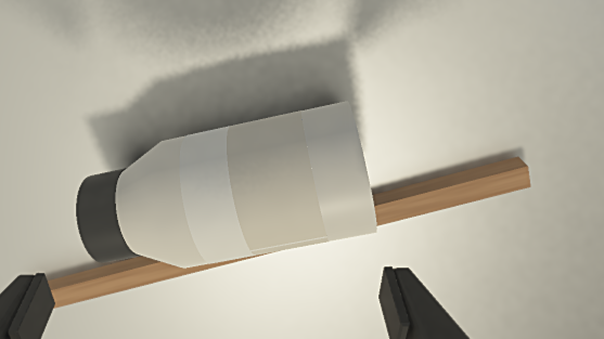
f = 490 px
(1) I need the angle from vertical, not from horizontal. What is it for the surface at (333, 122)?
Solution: 20 degrees
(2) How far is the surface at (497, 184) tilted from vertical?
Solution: 90 degrees
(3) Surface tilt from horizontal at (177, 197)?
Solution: 33 degrees
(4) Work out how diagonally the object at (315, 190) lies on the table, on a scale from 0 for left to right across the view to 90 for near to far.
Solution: 12 degrees
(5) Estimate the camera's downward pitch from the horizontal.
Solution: 62 degrees
